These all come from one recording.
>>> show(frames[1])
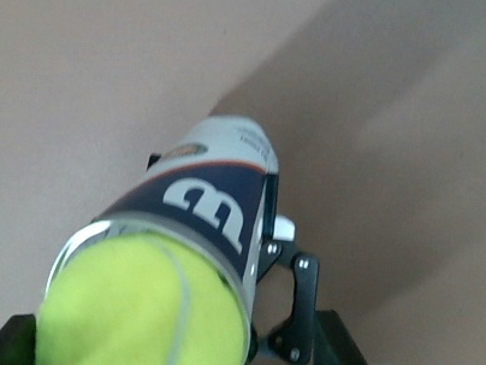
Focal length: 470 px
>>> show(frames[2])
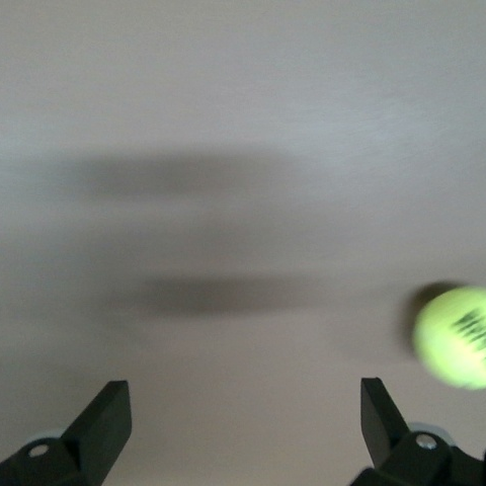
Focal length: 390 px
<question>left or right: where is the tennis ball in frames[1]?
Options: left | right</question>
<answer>left</answer>
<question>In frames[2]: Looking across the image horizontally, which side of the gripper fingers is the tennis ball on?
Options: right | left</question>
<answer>right</answer>
